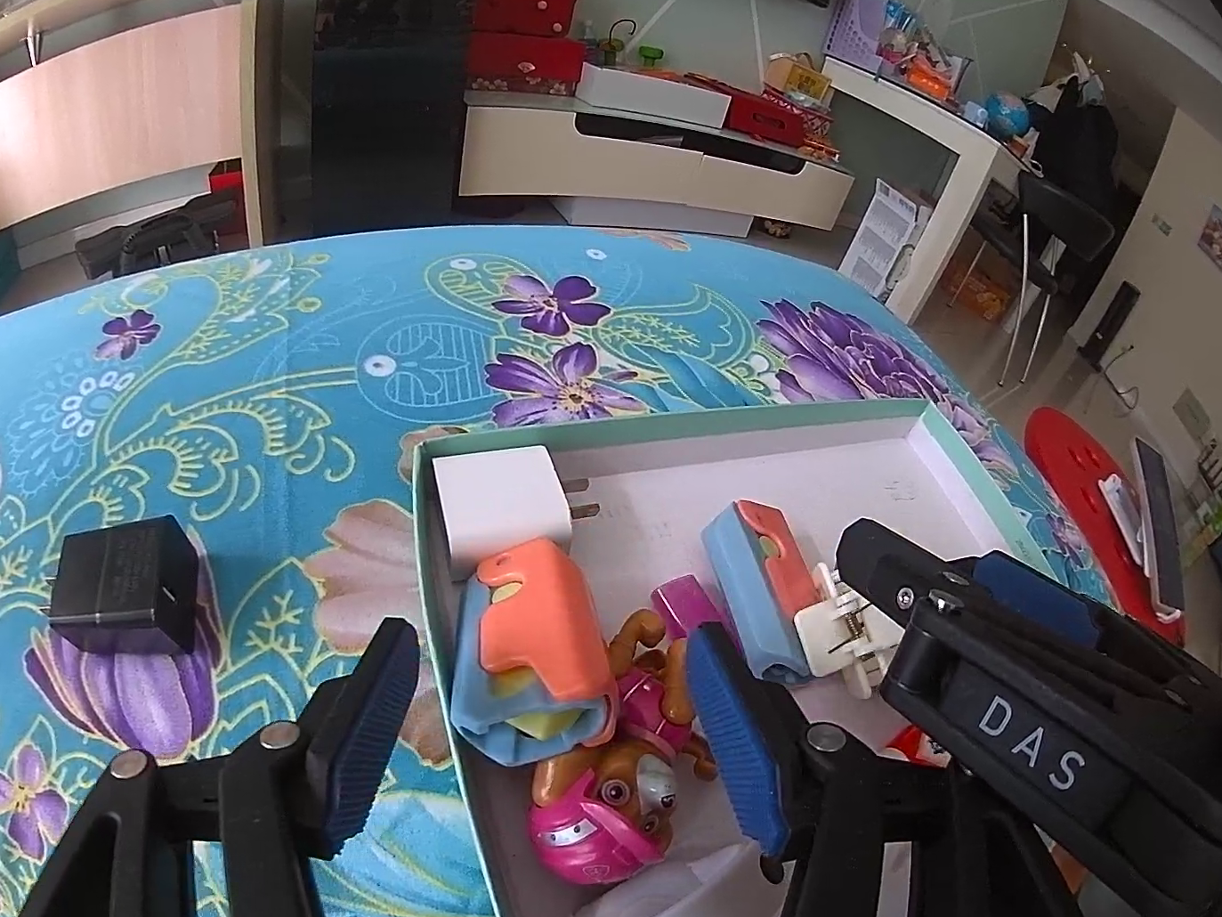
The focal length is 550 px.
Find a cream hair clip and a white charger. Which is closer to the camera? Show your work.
Cream hair clip: pixel (841, 632), depth ≈ 15.0 cm
White charger: pixel (498, 512), depth ≈ 17.7 cm
Comparison: 15.0 < 17.7
Answer: cream hair clip
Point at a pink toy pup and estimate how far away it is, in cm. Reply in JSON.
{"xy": [610, 792], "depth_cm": 11.8}
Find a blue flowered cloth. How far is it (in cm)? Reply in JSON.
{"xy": [271, 356], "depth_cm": 23.6}
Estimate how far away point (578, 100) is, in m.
1.131
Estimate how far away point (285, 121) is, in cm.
100.6
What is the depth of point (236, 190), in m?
1.001
